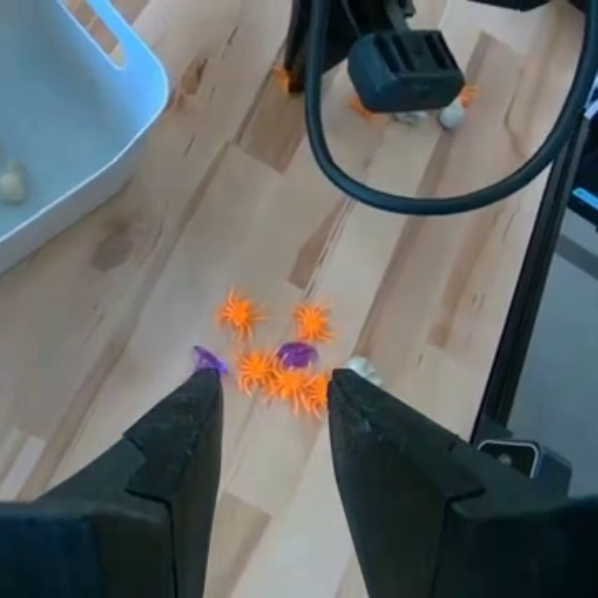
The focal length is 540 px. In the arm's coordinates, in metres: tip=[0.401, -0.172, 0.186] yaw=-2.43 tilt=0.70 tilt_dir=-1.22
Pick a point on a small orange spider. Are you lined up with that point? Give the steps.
Small orange spider: pixel (258, 359)
Where the gripper would land, going straight down: (148, 441)
Gap right in the picture ≈ 0.061 m
Gap up in the picture ≈ 0.046 m
Picture right, in the arm's axes = (cos(yaw), sin(yaw)) = (cos(-2.43), sin(-2.43)) = (-0.757, -0.653)
Picture up, in the arm's axes = (-sin(yaw), cos(yaw)) = (0.653, -0.757)
Move = gap right × picture right + gap up × picture up = 0.061 × (-0.757, -0.653) + 0.046 × (0.653, -0.757) = (-0.016, -0.075) m
New position = tip + move = (0.401, -0.172) + (-0.016, -0.075) = (0.385, -0.247) m
Distance to move = √((-0.016)² + (-0.075)²) = 0.077 m
Lined up (within 0.02 m)? 0.077 ≥ 0.02, so no
